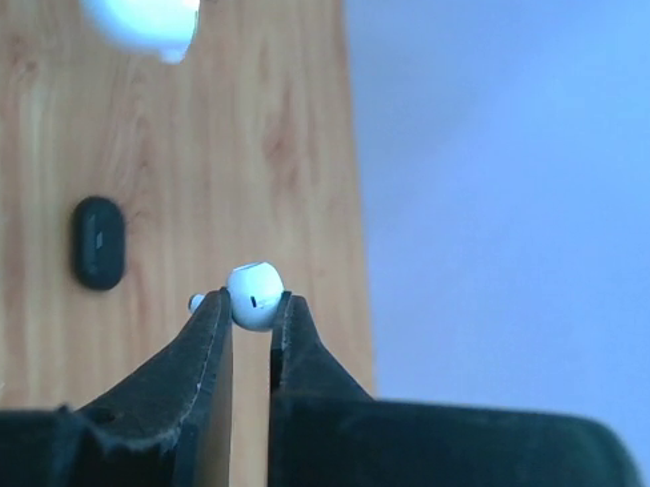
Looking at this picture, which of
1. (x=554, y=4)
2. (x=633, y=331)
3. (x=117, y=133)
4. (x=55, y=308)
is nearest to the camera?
(x=55, y=308)

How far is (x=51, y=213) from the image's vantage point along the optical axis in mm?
374

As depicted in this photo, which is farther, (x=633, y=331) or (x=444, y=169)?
(x=444, y=169)

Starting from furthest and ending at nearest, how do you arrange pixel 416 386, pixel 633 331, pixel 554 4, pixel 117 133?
pixel 416 386 > pixel 554 4 > pixel 633 331 > pixel 117 133

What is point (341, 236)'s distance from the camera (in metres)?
0.668

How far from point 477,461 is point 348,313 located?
0.633 meters

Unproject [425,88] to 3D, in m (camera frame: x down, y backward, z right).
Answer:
(-0.181, -0.680, 0.115)

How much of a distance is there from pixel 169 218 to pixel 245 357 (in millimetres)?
381

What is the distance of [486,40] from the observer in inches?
25.23

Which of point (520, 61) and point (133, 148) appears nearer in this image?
point (133, 148)

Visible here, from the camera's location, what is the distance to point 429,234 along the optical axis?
667mm

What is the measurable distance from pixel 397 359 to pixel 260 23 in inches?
16.01

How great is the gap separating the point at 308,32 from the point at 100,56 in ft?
0.998

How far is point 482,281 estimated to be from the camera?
0.631 metres

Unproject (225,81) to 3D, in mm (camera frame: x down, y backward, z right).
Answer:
(-154, -538, -95)

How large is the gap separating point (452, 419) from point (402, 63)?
707 millimetres

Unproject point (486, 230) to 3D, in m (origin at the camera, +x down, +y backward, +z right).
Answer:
(-0.013, -0.632, 0.171)

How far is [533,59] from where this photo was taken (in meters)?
0.613

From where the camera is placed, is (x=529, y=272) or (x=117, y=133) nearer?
(x=117, y=133)

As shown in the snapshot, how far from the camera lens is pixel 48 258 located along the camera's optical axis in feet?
1.209

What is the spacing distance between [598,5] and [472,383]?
0.401m

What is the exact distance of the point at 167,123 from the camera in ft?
1.546

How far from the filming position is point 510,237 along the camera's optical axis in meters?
0.617
